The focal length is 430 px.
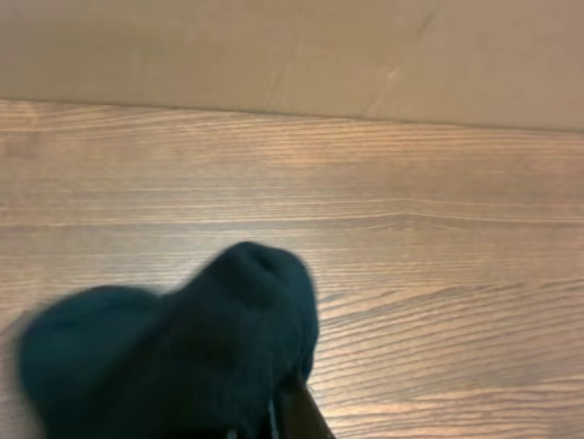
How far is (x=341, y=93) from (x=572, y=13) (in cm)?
28.1

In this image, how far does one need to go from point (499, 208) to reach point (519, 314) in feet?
0.51

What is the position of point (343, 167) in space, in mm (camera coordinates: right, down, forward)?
(68, -70, 587)

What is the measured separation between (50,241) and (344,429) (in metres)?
0.36

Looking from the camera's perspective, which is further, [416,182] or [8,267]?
[416,182]

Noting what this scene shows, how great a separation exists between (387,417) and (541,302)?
28.0 cm

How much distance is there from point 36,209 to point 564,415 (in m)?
0.65

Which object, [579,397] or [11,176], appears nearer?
[11,176]

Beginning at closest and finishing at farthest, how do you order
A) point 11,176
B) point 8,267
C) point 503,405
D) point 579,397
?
point 8,267, point 11,176, point 503,405, point 579,397

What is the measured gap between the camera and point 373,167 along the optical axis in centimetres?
60.4

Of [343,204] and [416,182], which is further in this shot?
[416,182]

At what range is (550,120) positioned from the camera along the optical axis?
28.95 inches

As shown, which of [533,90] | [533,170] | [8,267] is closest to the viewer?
[8,267]

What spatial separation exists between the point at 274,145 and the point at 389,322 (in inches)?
10.39

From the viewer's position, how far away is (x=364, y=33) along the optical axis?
1.623 ft

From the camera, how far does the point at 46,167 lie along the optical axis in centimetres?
45.7

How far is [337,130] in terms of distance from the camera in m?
0.61

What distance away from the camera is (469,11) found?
49.5 centimetres

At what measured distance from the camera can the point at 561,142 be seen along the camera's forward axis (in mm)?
755

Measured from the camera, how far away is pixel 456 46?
1.776ft

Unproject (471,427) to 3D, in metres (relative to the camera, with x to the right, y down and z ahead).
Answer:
(0.196, 0.229, 0.486)

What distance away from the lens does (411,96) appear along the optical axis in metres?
0.61

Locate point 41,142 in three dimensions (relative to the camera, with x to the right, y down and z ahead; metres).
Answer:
(-0.290, -0.089, 0.467)
